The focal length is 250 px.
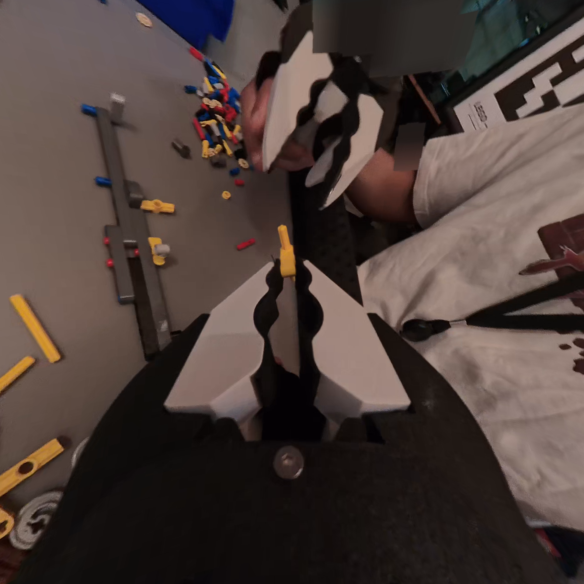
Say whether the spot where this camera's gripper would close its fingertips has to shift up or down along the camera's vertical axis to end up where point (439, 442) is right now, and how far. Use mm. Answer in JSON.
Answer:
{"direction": "down", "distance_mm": 49}

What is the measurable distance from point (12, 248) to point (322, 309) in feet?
0.567

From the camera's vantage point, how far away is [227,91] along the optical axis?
306mm

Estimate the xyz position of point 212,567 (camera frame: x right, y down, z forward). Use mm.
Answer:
(-12, 42, 38)

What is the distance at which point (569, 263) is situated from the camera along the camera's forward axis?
23.7cm

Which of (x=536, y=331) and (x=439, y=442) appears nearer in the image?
(x=439, y=442)

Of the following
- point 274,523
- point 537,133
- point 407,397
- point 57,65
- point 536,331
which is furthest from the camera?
point 537,133

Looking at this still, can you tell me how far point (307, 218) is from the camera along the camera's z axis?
0.300 meters

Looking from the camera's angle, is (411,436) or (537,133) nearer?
(411,436)

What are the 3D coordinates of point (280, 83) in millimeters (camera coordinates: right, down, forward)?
(-7, -119, 140)

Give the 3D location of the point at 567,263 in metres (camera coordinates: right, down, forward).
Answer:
(0.268, -0.027, 0.238)

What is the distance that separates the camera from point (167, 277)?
18.4 cm

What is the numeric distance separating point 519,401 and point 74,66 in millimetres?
484

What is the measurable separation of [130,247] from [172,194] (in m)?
0.067

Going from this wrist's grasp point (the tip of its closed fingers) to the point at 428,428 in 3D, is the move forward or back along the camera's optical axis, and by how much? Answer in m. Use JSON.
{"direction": "back", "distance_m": 0.093}

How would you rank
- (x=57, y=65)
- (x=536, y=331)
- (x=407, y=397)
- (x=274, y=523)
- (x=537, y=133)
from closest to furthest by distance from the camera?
(x=274, y=523), (x=407, y=397), (x=57, y=65), (x=536, y=331), (x=537, y=133)

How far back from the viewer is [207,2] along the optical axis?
26.7cm

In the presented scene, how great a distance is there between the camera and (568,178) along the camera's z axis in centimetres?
25.9

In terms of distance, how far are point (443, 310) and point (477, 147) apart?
24.2cm

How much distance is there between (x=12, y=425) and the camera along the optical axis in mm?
114

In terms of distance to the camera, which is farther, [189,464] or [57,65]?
[57,65]

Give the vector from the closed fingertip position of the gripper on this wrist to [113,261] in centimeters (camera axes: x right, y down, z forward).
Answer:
(-11.5, -0.5, 0.5)

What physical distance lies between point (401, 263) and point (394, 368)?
0.317 m

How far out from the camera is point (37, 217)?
147mm

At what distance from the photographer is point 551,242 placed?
249 mm

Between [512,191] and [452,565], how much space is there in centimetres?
38.9

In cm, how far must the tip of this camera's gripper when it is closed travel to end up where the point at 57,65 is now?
24.0
